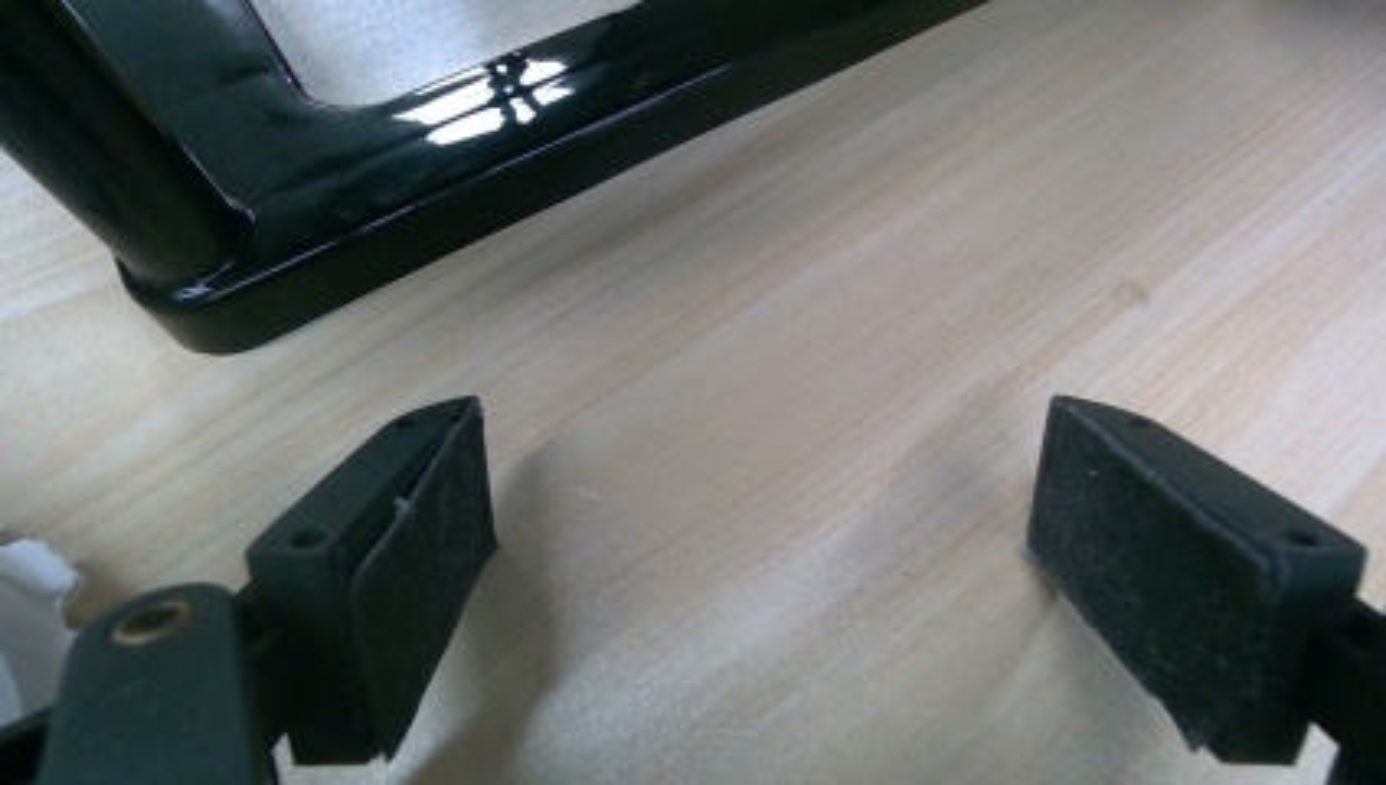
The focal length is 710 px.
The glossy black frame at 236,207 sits 110 mm from the camera.
